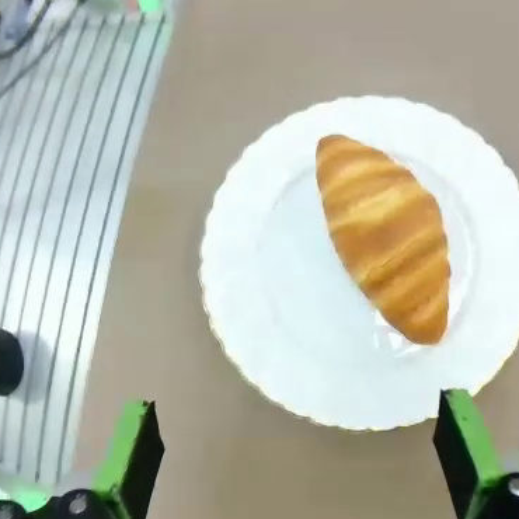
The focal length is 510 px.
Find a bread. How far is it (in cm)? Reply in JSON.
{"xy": [386, 237], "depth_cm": 28.5}
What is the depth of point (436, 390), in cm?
29.9
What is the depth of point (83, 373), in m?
0.53
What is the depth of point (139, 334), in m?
0.36
